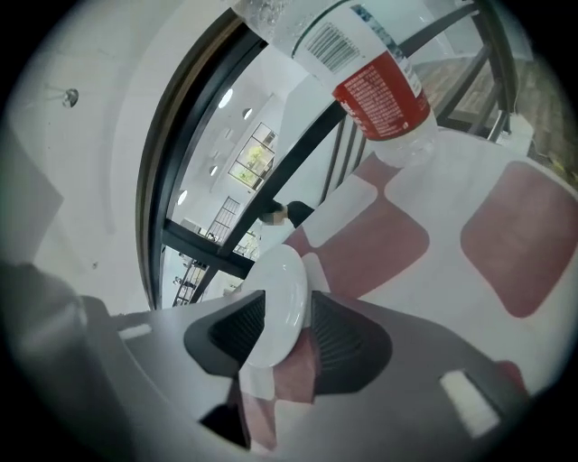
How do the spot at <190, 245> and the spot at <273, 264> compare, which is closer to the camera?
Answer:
The spot at <273, 264> is nearer.
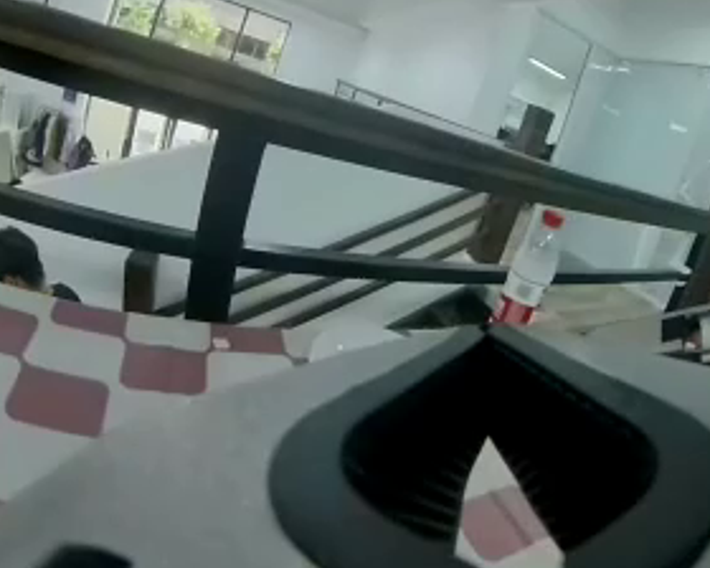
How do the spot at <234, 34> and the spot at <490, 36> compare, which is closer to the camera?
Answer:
The spot at <490, 36> is nearer.
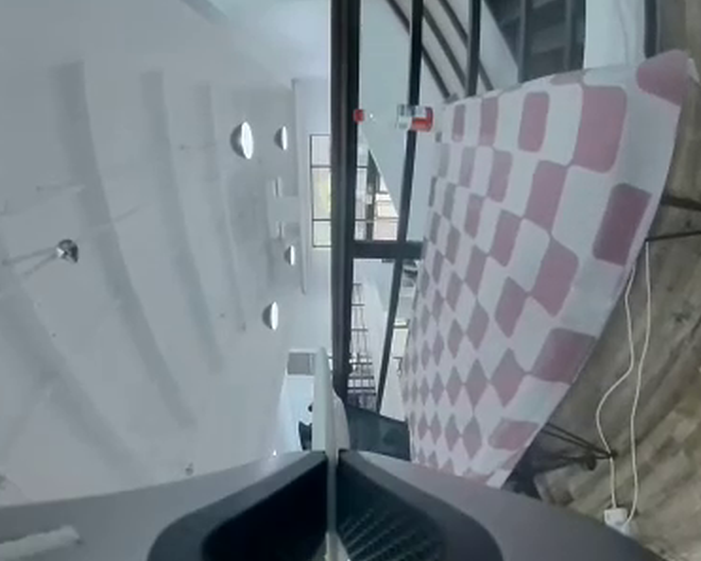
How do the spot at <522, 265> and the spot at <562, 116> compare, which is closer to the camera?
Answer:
The spot at <562, 116> is nearer.
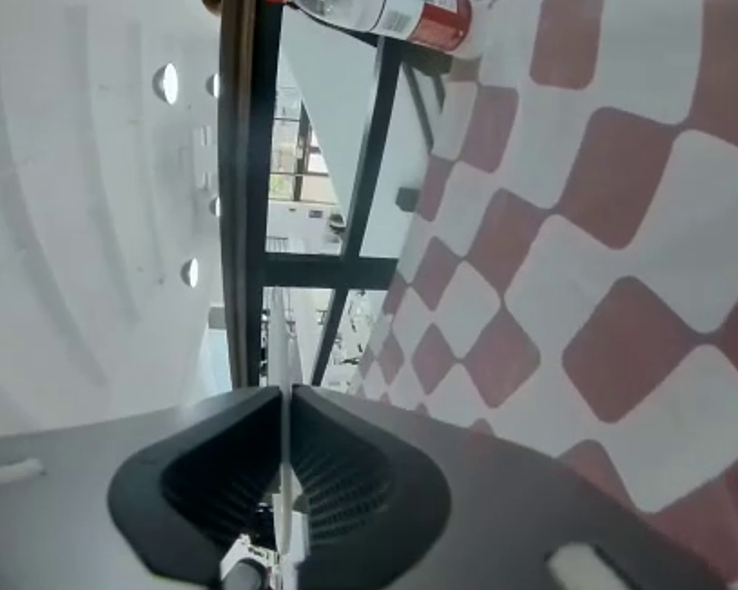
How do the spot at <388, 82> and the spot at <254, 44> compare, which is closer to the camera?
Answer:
The spot at <254, 44> is nearer.
